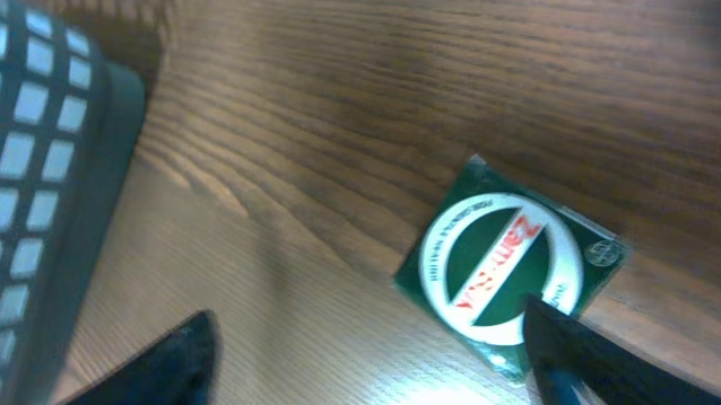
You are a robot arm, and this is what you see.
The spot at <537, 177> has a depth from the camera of 0.157 metres.
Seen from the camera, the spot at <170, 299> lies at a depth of 0.256 metres.
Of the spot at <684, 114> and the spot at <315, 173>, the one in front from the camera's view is the spot at <684, 114>.
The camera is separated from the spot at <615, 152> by 0.145 metres.
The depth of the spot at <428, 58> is 0.186 metres.
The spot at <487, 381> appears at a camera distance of 0.158 metres.
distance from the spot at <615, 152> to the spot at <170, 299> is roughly 0.275 metres
